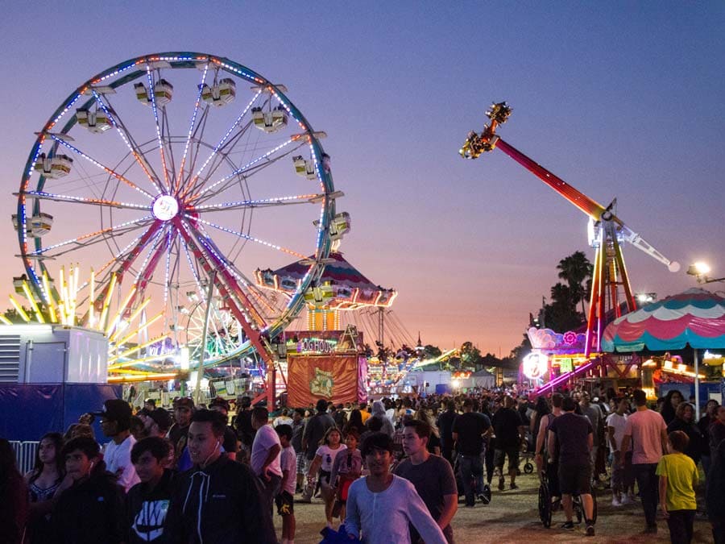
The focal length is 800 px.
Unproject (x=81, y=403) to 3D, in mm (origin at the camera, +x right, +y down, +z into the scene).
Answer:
(-4619, 2160, 13203)

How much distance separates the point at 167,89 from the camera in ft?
87.1

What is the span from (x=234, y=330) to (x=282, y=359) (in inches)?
722

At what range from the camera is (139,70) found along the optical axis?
27.7 metres

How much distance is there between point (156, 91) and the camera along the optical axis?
87.4 feet

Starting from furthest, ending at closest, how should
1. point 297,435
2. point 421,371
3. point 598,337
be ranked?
point 421,371 > point 598,337 > point 297,435

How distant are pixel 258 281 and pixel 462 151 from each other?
46.9 ft

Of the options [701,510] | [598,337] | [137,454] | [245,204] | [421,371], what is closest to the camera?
[137,454]

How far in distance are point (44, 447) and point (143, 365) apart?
28941 mm

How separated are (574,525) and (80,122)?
22531 mm

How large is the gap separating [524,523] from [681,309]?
24.4ft

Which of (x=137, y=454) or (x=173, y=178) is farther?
(x=173, y=178)

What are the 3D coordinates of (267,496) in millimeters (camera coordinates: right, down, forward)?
(-913, 2160, 7742)

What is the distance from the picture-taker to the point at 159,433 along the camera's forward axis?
788 cm

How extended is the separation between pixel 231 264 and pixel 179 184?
3.32 meters

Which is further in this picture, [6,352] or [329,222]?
[329,222]

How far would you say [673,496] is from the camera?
7570 mm

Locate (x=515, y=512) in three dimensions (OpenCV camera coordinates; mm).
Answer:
(2218, 3470, 11602)

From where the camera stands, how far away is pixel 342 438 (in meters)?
11.6

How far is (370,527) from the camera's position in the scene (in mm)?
4230

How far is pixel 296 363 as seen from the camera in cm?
3297

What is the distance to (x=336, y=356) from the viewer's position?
32.7 meters

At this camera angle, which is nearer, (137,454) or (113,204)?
(137,454)
